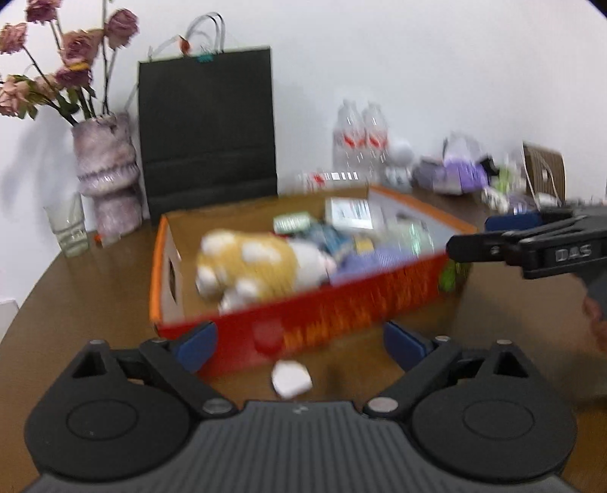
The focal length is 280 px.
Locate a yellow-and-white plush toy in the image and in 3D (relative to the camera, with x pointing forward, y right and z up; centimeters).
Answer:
(258, 266), at (23.1, -3.5, -0.9)

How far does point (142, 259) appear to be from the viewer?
40.4 centimetres

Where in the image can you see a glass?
[68,224]

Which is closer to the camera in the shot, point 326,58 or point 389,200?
point 389,200

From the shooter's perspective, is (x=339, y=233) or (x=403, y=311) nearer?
(x=403, y=311)

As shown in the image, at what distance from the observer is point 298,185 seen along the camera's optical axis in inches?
23.92

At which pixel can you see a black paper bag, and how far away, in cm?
(207, 129), 46.5 cm

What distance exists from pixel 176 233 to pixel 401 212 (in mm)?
329

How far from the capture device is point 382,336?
0.256m

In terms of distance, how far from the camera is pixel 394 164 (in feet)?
2.286

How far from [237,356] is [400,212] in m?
0.317

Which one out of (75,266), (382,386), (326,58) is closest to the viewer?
(382,386)

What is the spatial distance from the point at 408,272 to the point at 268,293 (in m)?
0.125

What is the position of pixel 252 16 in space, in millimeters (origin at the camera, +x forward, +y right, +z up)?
(466, -112, 538)

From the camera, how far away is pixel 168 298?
23.2cm

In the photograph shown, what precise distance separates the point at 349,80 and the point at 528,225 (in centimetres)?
58.6

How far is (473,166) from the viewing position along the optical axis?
64.4cm

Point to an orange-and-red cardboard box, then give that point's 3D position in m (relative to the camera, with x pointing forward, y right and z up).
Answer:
(334, 311), at (0.225, 0.026, -0.046)

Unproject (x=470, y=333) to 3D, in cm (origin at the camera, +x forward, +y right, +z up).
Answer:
(24.8, 17.4, -8.1)

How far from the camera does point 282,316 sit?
0.204 meters

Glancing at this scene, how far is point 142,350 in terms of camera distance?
8.3 cm
